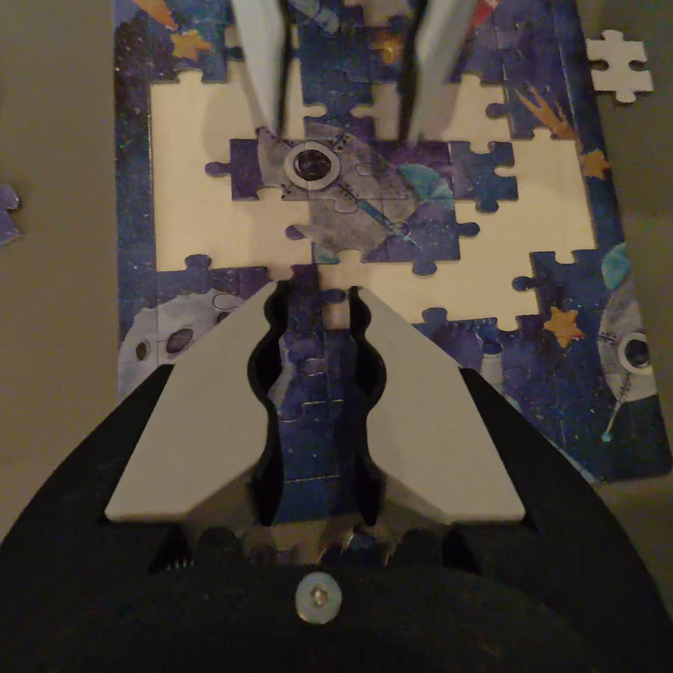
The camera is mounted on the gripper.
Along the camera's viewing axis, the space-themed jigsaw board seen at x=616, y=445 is 7 inches out.
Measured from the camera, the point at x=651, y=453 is 7 inches away.
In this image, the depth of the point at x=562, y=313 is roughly 7 inches.
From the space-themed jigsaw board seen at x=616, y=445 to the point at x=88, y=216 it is 9 inches.
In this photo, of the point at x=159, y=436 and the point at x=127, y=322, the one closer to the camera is the point at x=159, y=436.
